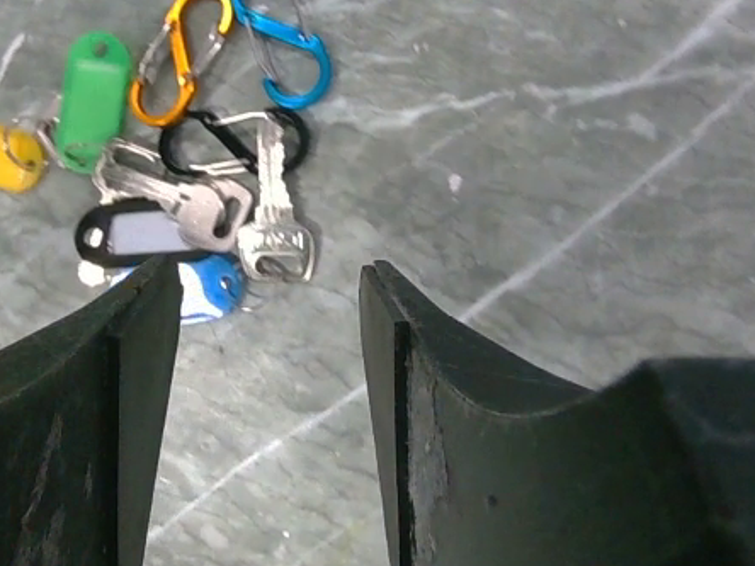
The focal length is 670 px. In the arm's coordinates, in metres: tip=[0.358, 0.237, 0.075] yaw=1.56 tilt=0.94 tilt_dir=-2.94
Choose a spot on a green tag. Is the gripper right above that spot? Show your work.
Green tag: at (99, 70)
Going straight down, the gripper lands at: (342, 248)
Gap right in the image ≈ -0.084 m
Gap up in the image ≈ 0.060 m
Image right, in the arm's axes = (cos(yaw), sin(yaw)) = (cos(1.56), sin(1.56)) = (0.011, 1.000)
Image up, in the arm's axes = (-sin(yaw), cos(yaw)) = (-1.000, 0.011)
Move = gap right · image right + gap up · image up = -0.084 · (0.011, 1.000) + 0.060 · (-1.000, 0.011) = (-0.061, -0.083) m
Goal = tip + move = (0.358, 0.237) + (-0.061, -0.083) = (0.297, 0.154) m
Distance to move = √((-0.061)² + (-0.083)²) = 0.103 m
Lined up (within 0.02 m)? 0.103 ≥ 0.02, so no
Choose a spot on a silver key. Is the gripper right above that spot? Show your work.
Silver key: at (276, 245)
Going straight down, the gripper lands at: (342, 248)
Gap right in the image ≈ -0.020 m
Gap up in the image ≈ 0.001 m
Image right, in the arm's axes = (cos(yaw), sin(yaw)) = (cos(1.56), sin(1.56)) = (0.011, 1.000)
Image up, in the arm's axes = (-sin(yaw), cos(yaw)) = (-1.000, 0.011)
Move = gap right · image right + gap up · image up = -0.020 · (0.011, 1.000) + 0.001 · (-1.000, 0.011) = (-0.001, -0.020) m
Goal = tip + move = (0.358, 0.237) + (-0.001, -0.020) = (0.357, 0.217) m
Distance to move = √((-0.001)² + (-0.020)²) = 0.02002 m
Lined up (within 0.02 m)? 0.02002 ≥ 0.02, so no
